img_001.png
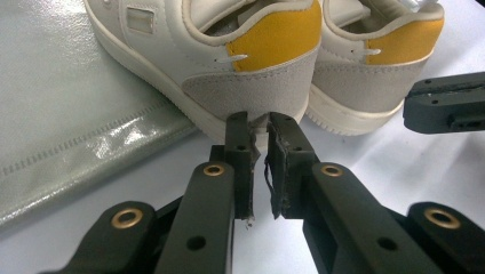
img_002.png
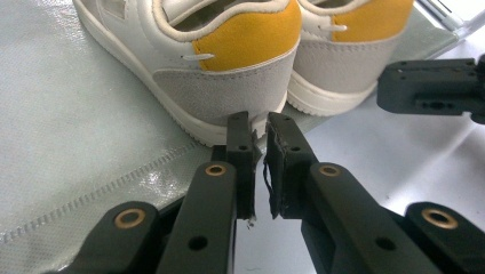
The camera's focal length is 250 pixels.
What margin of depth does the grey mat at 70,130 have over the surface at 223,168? 5 centimetres
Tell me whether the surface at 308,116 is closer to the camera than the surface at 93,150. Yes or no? no
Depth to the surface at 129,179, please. 12 centimetres
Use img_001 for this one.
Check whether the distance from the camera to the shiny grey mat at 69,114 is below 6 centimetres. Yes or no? no
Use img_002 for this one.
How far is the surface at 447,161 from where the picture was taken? 17 centimetres
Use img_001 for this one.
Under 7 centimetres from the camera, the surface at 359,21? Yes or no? no
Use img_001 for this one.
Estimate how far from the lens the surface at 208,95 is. 11 centimetres
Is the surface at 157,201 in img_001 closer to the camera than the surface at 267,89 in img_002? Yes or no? no
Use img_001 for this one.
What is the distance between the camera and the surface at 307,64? 10 centimetres
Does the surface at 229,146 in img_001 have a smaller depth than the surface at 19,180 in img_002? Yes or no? yes
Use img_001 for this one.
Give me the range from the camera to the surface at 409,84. 13 centimetres
